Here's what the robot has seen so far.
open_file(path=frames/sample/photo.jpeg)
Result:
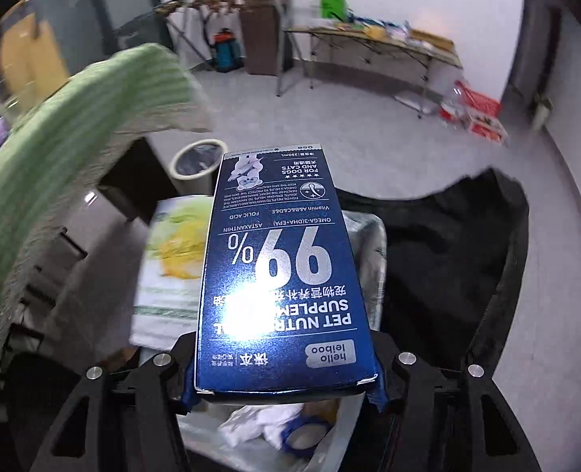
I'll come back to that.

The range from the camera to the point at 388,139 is 1.21 metres.
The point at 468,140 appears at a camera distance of 1.23 metres.
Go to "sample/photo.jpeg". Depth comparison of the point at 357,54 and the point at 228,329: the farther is the point at 357,54.
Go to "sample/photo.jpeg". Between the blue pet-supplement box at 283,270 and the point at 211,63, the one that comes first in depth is the blue pet-supplement box at 283,270.
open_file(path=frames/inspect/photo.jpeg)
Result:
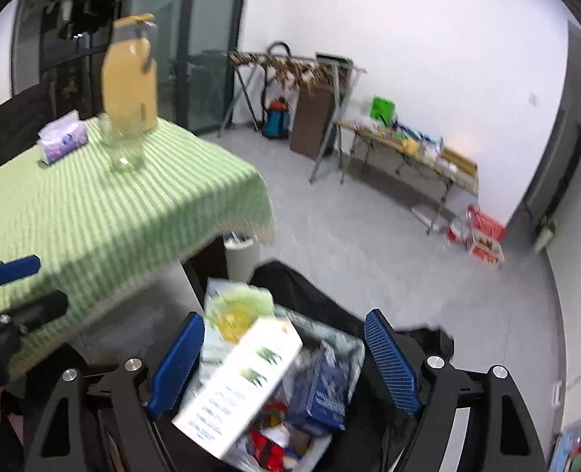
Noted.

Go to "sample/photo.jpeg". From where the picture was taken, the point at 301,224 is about 0.11 metres away.
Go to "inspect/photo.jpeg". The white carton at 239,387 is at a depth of 0.26 metres.
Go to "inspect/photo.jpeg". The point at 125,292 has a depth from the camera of 0.28 metres.
